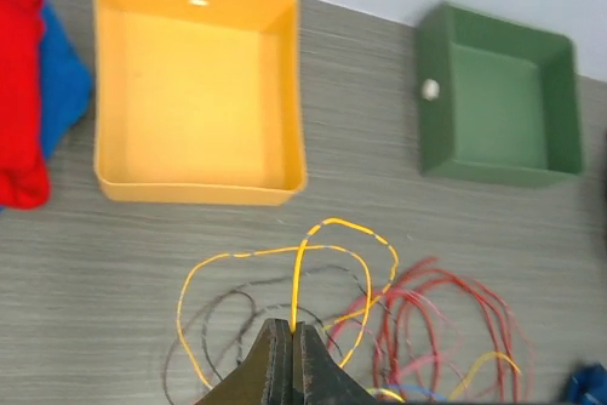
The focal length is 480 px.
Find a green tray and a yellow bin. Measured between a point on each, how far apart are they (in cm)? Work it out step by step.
Green tray: pixel (498, 89), depth ≈ 61.1 cm
Yellow bin: pixel (199, 119), depth ≈ 47.4 cm
Difference in the image plane ≈ 36.7 cm
Depth difference = 61.1 - 47.4 = 13.7 cm
Straight-line distance = √(difference in the image plane² + depth difference²) = √(36.7² + 13.7²) = 39.2 cm
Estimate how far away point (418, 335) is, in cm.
53.0
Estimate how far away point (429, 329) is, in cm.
53.4
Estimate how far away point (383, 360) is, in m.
0.510
